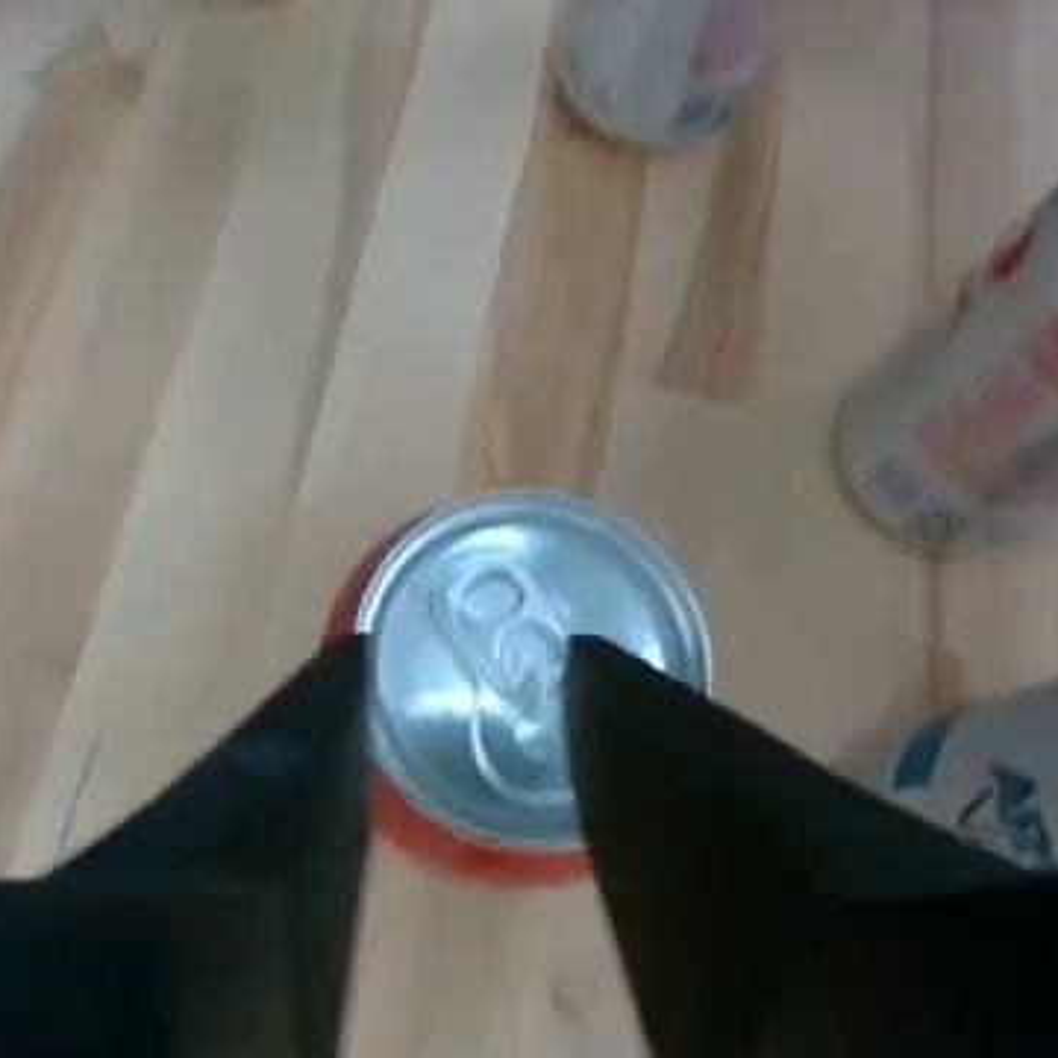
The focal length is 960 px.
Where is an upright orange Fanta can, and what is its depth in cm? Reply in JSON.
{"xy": [515, 706], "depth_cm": 14.2}
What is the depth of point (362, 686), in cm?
9.1
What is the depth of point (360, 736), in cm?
8.5
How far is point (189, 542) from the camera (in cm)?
27.3
